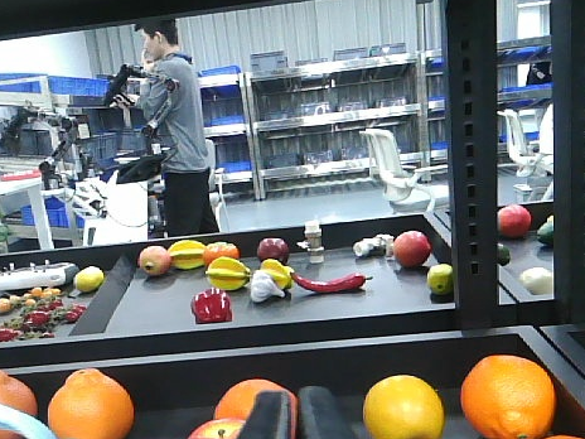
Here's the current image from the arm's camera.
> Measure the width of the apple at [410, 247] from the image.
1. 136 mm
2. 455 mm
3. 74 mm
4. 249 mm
3. 74 mm
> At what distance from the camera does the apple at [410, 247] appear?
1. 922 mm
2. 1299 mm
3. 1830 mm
2. 1299 mm
